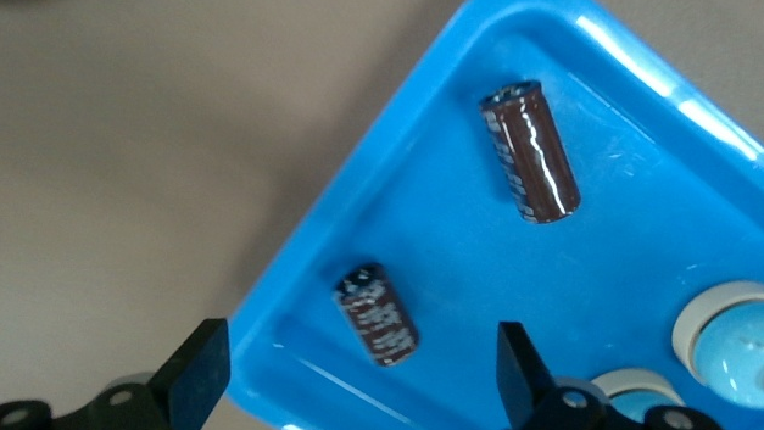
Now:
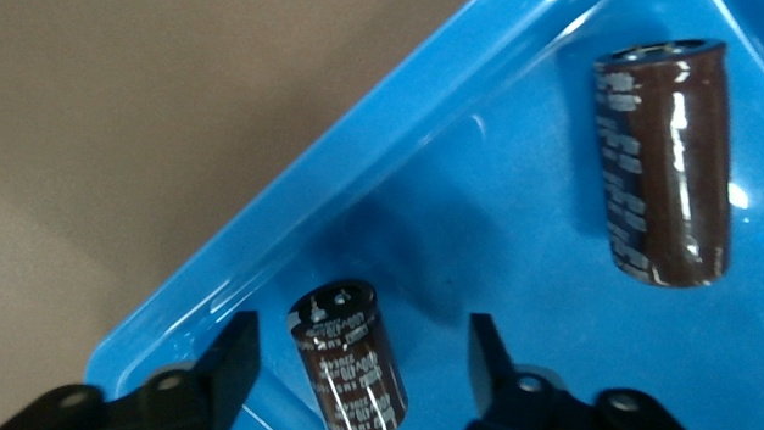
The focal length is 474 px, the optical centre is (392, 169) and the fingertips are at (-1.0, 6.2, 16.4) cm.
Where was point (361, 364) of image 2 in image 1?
[384, 311]
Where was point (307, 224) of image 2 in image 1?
[330, 236]
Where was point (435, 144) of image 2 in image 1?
[401, 167]
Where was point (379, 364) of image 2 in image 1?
[396, 309]
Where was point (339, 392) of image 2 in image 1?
[373, 331]
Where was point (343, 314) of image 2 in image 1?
[366, 284]
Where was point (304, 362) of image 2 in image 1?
[347, 317]
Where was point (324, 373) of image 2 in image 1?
[362, 321]
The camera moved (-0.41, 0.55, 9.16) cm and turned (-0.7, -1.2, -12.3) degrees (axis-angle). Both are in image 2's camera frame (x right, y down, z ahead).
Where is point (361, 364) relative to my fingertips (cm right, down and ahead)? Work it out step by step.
In image 1: (384, 311)
Lens distortion: small
Corrected for the turn = (384, 311) rotated by (0.7, 1.2, 12.3) degrees = (365, 301)
Parallax in y = 301 - 364 = -63 px
Pixels from centre = 301 - 169 = 132 px
Depth = (focal length * move down - pixels from centre * move ahead) / parallax = (474 * 0.55 - 132 * 9.16) / (-63) = (260.7 - 1209.12) / (-63) = -948.42 / (-63) = 15.1 cm
Right of the camera = (x - centre x) * depth / focal length = (361 - 392) * 15.1 / 474 = -1.0 cm
Down from the camera = (y - centre y) * depth / focal length = (364 - 169) * 15.1 / 474 = 6.2 cm
Offset = (right, down, depth) - fingertips = (-1.0, 6.2, 15.1) - (-1.0, 6.2, 16.4) = (0.0, 0.0, -1.3) cm
Would closing now pinch that exact spot? yes
